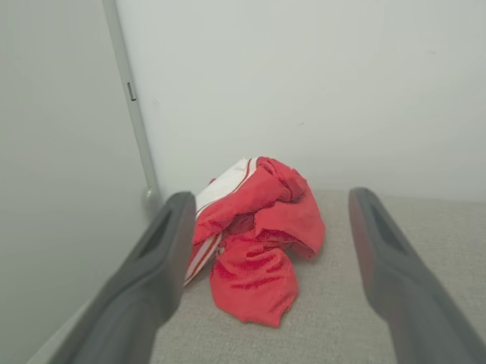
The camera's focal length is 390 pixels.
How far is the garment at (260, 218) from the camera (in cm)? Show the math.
Real size ≈ 14.7 cm
Edge pixels: (217, 306), (287, 166)
Size in the image = √((287 − 217)² + (306 − 166)²) = 157 px
Distance = focal length × real size ÷ size in the image = 390 × 14.7 ÷ 157 = 36.5 cm
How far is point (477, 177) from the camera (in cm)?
64.0
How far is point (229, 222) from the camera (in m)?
0.36
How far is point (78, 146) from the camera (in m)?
0.64
